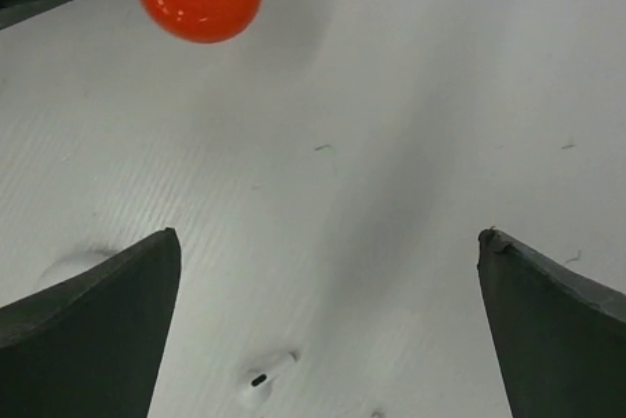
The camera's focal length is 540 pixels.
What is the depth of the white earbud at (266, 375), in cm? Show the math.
Physical span ≈ 3.2 cm
Edge pixels: (240, 402), (289, 353)
Apparent span = sqrt((289 - 240)^2 + (402 - 353)^2) = 69 px
Distance from the camera = focal length * physical span / apparent span = 540 * 3.2 / 69 = 25.0 cm
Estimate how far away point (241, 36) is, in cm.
27.5
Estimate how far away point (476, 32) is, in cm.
27.7
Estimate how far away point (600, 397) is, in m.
0.082
